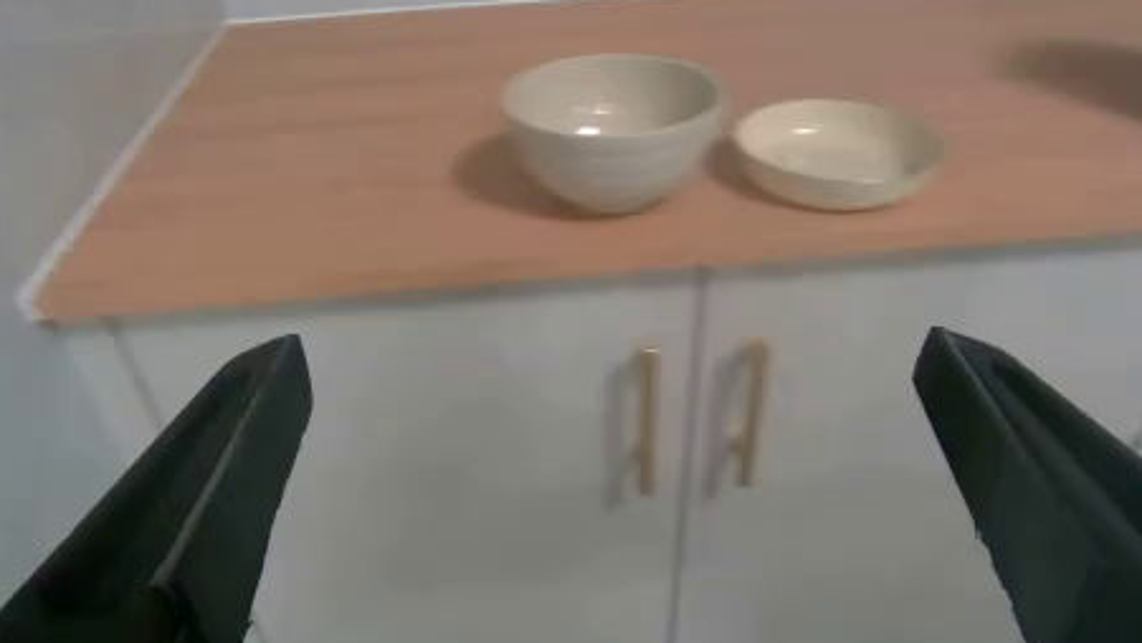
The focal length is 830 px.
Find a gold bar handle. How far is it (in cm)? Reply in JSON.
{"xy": [646, 353], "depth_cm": 54.2}
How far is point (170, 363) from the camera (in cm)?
50.5
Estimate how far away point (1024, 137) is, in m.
0.623
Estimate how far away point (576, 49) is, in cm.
79.7
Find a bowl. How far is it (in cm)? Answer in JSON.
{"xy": [614, 112], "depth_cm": 57.6}
